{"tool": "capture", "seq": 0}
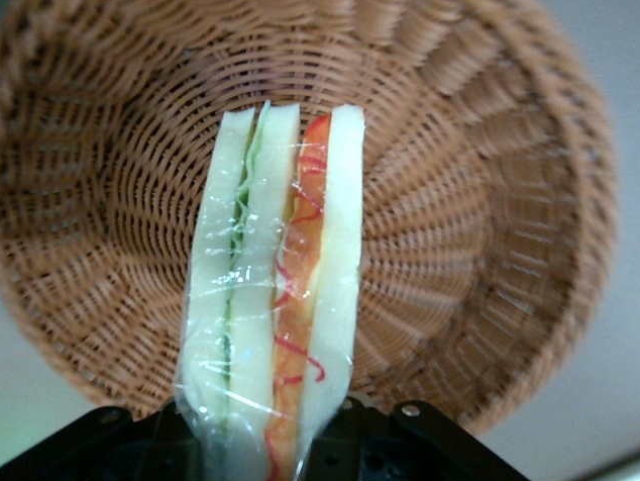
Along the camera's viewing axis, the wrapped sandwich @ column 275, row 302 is 11.2cm out.
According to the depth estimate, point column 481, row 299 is 22.4cm from the camera.
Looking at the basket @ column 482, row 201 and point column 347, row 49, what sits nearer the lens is point column 347, row 49.
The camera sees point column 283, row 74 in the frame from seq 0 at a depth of 18.4cm.
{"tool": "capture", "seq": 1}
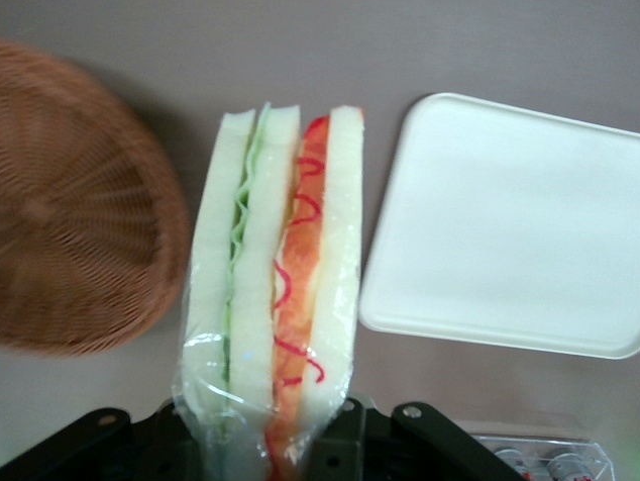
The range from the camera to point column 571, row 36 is 34.7cm.
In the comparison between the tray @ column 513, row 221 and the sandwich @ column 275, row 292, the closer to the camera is the sandwich.
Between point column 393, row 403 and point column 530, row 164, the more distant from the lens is point column 393, row 403.
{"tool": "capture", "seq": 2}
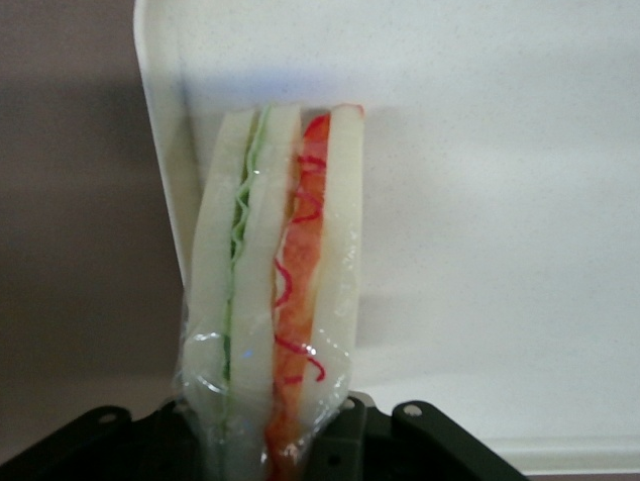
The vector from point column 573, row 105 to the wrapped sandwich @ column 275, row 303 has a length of 13.9cm.
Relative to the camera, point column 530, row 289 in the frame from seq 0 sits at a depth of 19.7cm.
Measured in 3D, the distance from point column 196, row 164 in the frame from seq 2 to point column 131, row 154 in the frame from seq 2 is 2.8cm.
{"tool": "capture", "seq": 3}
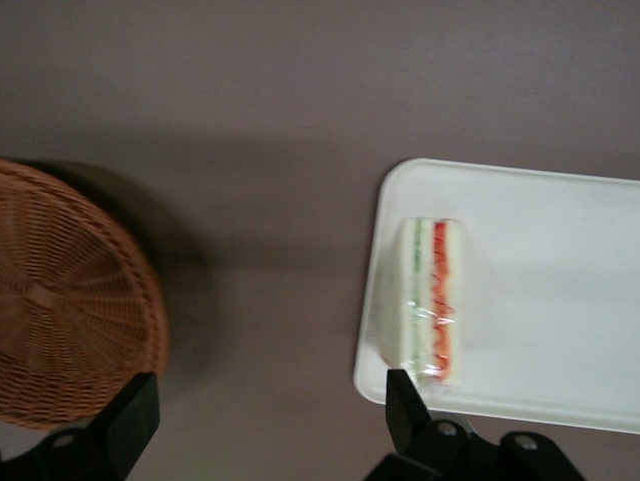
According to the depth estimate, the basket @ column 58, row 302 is 40.8cm from the camera.
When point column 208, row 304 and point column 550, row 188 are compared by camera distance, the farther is point column 208, row 304.
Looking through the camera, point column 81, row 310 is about 40.9cm away.
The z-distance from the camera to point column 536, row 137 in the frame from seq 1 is 38.1cm.
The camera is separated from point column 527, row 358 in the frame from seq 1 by 49.8cm.
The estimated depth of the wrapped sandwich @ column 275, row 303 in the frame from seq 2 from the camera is 11.3cm.
